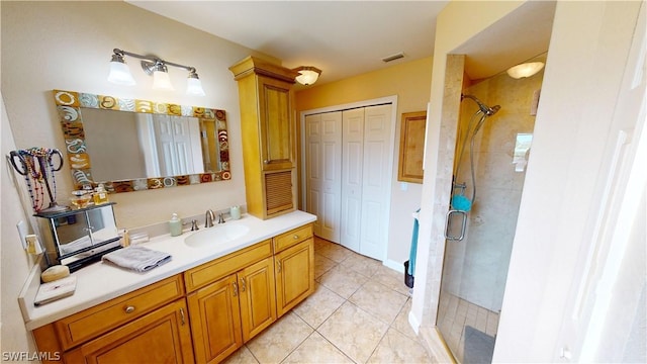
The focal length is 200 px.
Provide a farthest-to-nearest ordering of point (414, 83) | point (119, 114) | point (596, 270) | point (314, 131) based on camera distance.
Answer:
point (314, 131) → point (414, 83) → point (119, 114) → point (596, 270)

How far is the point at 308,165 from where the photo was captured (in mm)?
3311

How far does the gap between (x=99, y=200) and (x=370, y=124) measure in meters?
2.43

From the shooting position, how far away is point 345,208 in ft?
9.77

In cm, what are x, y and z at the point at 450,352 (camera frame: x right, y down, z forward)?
(91, 122, 147)

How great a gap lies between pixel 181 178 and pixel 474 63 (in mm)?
2287

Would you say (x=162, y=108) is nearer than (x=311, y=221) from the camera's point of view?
Yes

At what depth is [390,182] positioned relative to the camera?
2.43 meters

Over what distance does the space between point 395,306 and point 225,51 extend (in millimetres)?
2754

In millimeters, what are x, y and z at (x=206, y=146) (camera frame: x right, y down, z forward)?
(-963, -296, 1689)

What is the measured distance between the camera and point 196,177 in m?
1.66

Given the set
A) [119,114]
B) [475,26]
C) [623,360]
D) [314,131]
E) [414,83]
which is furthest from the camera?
[314,131]

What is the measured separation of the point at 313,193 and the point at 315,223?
0.53m

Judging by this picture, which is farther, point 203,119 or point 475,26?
point 203,119

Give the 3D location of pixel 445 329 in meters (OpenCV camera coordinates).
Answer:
(0.98, 1.18, 1.64)

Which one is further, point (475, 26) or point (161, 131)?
point (161, 131)

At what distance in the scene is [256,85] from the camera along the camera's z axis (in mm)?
1631

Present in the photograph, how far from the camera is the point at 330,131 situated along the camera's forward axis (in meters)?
2.91

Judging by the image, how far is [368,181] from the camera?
8.70ft

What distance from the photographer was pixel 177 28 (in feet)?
4.91

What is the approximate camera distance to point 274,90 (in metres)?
1.75

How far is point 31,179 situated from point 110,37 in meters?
0.92

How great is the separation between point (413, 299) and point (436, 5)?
7.14 ft
